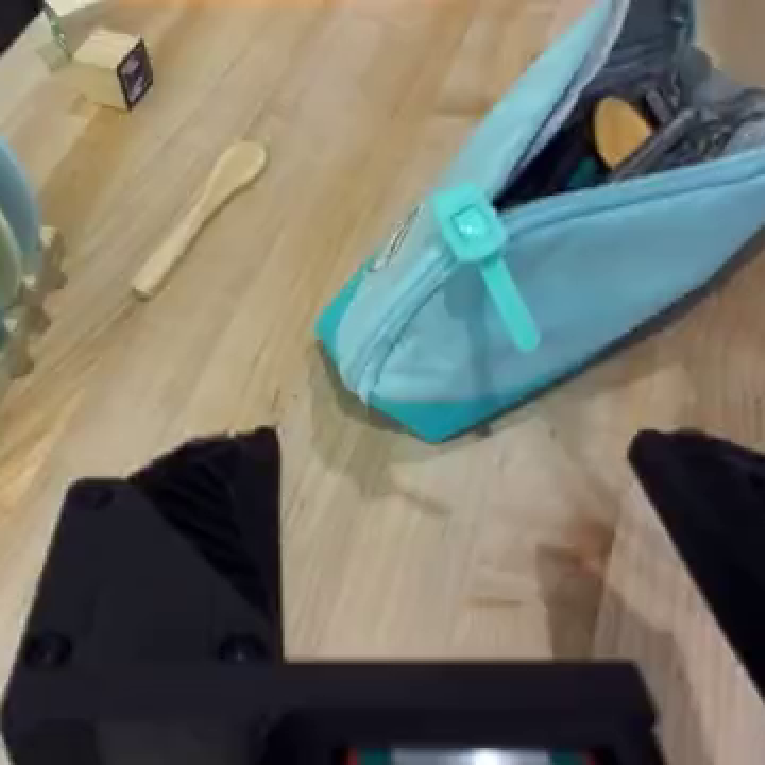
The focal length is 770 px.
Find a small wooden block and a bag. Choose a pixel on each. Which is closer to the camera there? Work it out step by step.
Small wooden block: at (111, 64), depth ≈ 42.5 cm
Bag: at (498, 294), depth ≈ 25.3 cm
Depths: 25.3 < 42.5
Answer: bag
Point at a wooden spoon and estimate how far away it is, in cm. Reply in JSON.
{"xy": [239, 166], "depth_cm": 41.0}
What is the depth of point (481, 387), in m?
0.302
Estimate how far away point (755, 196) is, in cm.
28.3
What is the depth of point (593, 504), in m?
0.303
